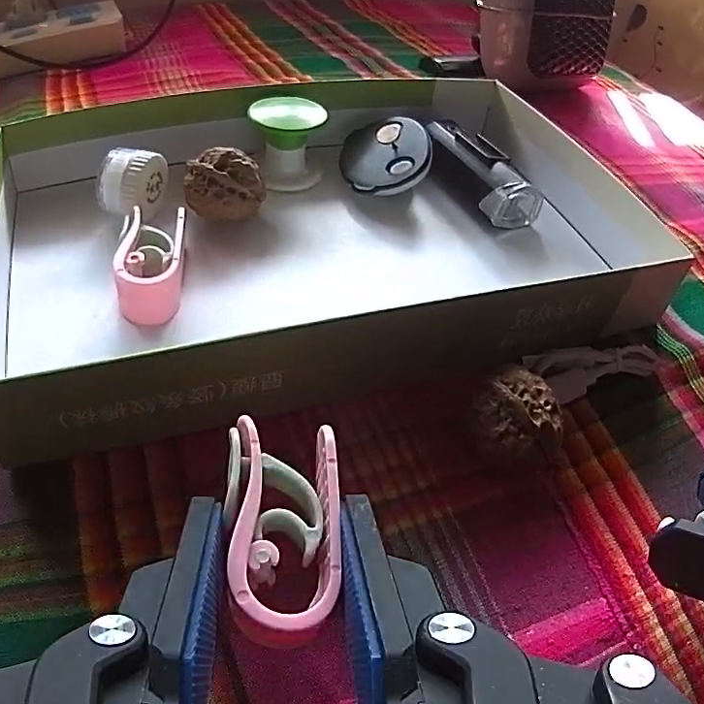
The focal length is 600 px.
### True or false: from the camera, it is false that the green spool is left of the black light?
false

### Measuring horizontal pixel position from the image's left edge, is the round gadget nearer to that edge than the white cap at (129,179)?
no

